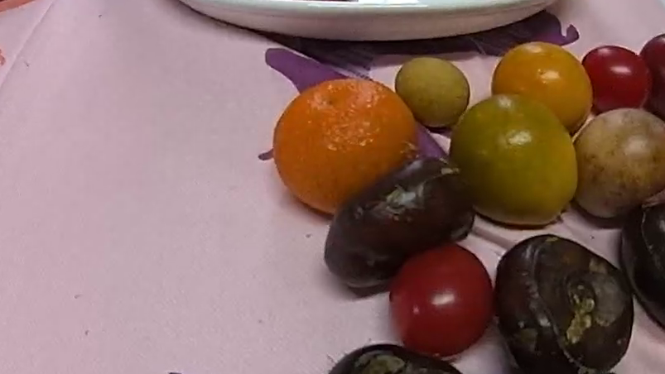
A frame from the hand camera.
Suppose you trimmed away the right half of the picture. Would most of the red tomato at (442, 287) remain? Answer in JSON.
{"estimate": "no"}
If the frame stays fixed, which way must the picture move to put the red tomato at (442, 287) in the centre, right or left? Answer in JSON.
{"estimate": "left"}
